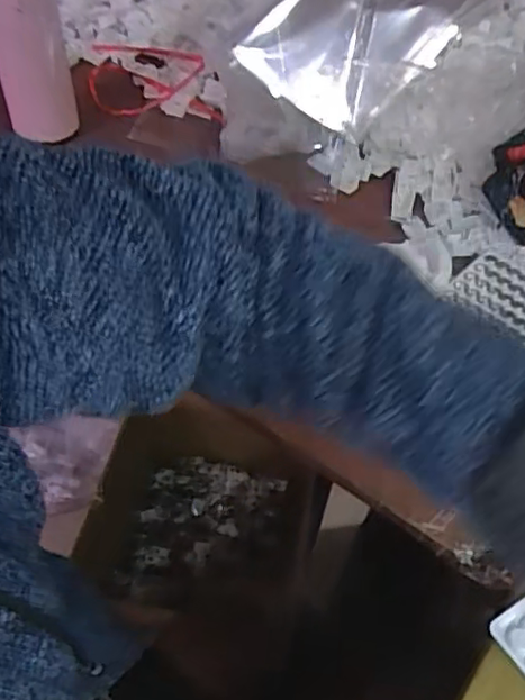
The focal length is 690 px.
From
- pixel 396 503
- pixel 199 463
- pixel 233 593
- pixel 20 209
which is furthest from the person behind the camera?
pixel 199 463

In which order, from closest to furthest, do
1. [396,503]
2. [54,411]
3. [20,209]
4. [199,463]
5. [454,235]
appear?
[20,209], [54,411], [396,503], [454,235], [199,463]

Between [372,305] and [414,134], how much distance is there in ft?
1.389

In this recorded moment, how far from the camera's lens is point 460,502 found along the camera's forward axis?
0.882 feet

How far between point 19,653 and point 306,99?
589mm

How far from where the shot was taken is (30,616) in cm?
28.9

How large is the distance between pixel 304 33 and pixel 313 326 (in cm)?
54.8

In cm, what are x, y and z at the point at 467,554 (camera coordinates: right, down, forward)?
(13.5, 13.5, 44.7)

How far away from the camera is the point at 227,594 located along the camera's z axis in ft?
3.259

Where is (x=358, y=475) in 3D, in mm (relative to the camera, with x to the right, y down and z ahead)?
(67, 88, 476)

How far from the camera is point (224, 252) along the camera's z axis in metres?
0.314

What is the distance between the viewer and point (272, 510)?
1.149 metres

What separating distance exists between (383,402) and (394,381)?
0.41 inches

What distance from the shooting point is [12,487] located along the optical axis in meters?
0.305

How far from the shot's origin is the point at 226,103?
0.719 m

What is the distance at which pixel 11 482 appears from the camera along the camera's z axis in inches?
11.80

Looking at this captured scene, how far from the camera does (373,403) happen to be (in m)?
0.297

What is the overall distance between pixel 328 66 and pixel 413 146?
0.125 meters

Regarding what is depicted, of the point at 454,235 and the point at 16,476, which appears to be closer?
the point at 16,476

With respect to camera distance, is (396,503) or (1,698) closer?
(1,698)

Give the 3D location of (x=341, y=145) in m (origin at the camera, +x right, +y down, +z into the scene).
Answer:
(0.077, -0.198, 0.682)

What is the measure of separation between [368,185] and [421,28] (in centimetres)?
21.4

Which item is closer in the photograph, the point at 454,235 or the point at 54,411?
the point at 54,411
